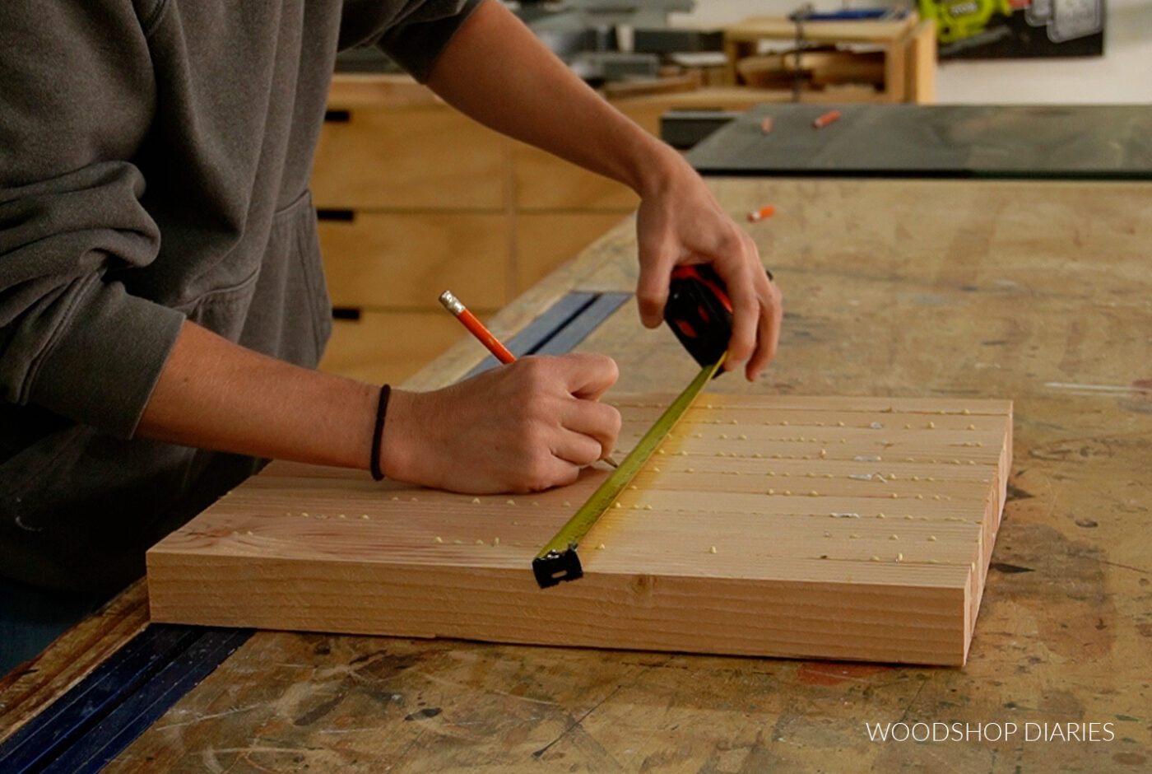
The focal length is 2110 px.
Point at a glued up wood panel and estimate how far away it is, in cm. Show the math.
Pixel: (656, 556)
Endpoints: (149, 573), (1001, 510)
Span in the image = √((1001 − 149)² + (573 − 510)²) = 854 px
Physical span ≈ 43.1 cm
Distance = focal length × physical span ÷ span in the image = 2110 × 43.1 ÷ 854 = 106.5 cm
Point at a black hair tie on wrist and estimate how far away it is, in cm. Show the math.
Pixel: (379, 433)
Endpoints: (374, 479), (385, 384)
Span in the image = √((385 − 374)² + (479 − 384)²) = 96 px
Physical span ≈ 5.0 cm
Distance = focal length × physical span ÷ span in the image = 2110 × 5.0 ÷ 96 = 109.9 cm
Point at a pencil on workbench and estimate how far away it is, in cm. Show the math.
Pixel: (486, 337)
Endpoints: (443, 293), (618, 466)
Span in the image = √((618 − 443)² + (466 − 293)²) = 246 px
Physical span ≈ 14.3 cm
Distance = focal length × physical span ÷ span in the image = 2110 × 14.3 ÷ 246 = 122.7 cm
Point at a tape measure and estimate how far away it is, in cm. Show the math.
Pixel: (710, 350)
Endpoints: (546, 587), (722, 281)
Span in the image = √((722 − 546)² + (587 − 281)²) = 353 px
Physical span ≈ 22.1 cm
Distance = focal length × physical span ÷ span in the image = 2110 × 22.1 ÷ 353 = 132.1 cm
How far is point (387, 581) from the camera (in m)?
1.045
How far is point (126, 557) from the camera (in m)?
1.283
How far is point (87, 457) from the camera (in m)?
1.245
